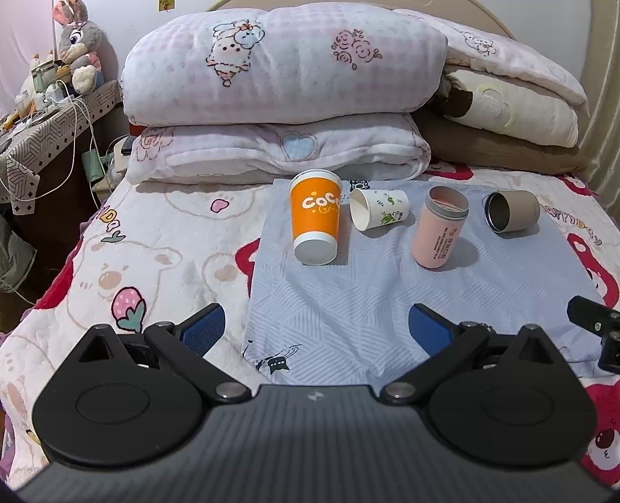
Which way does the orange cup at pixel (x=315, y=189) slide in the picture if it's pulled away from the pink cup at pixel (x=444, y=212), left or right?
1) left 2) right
1) left
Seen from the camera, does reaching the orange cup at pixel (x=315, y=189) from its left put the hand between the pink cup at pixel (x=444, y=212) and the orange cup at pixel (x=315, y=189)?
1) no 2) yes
1) no
